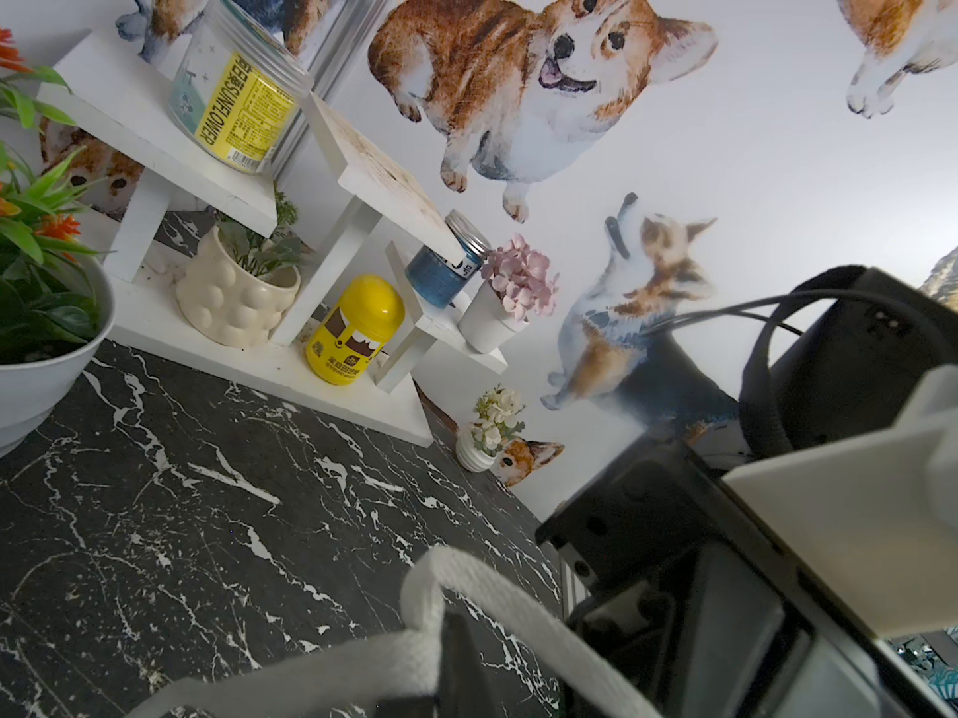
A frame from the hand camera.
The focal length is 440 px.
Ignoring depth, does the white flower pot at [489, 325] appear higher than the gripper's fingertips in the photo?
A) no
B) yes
B) yes
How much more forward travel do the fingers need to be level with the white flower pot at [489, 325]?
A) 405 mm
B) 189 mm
A) 405 mm
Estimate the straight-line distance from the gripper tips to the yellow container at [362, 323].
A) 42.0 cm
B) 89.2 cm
A) 42.0 cm
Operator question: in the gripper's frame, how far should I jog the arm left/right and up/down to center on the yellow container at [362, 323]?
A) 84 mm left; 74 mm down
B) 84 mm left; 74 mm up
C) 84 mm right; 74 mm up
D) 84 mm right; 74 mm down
A) 84 mm left; 74 mm down
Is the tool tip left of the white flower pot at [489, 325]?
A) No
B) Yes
B) Yes
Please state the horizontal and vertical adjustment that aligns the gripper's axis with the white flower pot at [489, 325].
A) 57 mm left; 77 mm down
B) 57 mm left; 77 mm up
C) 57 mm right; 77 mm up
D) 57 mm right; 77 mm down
D) 57 mm right; 77 mm down
